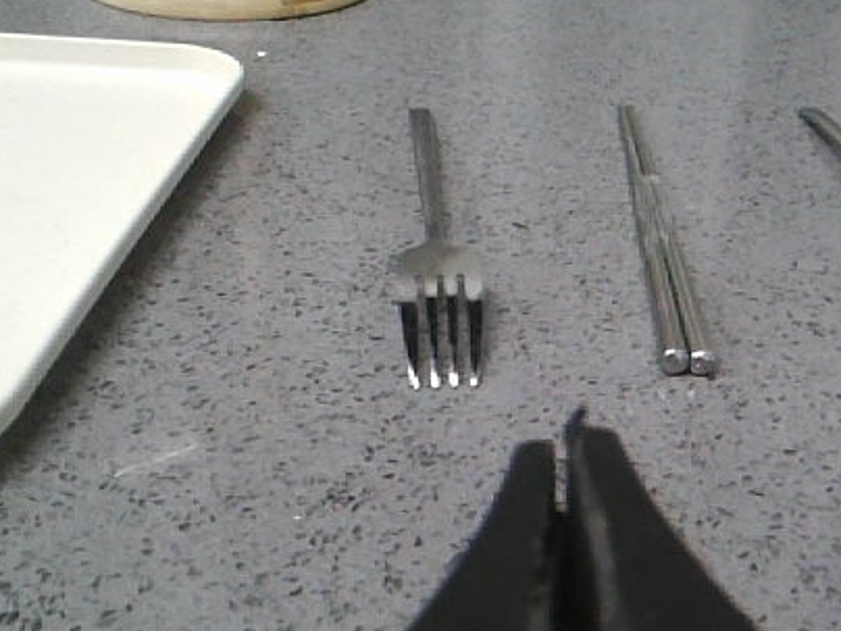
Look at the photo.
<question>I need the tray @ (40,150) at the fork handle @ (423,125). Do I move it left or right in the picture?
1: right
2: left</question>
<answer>1: right</answer>
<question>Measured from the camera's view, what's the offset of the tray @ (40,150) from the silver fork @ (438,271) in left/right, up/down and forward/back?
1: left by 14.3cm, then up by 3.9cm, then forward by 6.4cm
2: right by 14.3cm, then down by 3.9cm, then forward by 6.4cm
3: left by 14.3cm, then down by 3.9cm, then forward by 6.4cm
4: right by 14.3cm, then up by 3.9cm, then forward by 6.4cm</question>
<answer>1: left by 14.3cm, then up by 3.9cm, then forward by 6.4cm</answer>
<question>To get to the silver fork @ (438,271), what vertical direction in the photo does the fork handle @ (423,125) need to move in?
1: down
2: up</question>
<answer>1: down</answer>
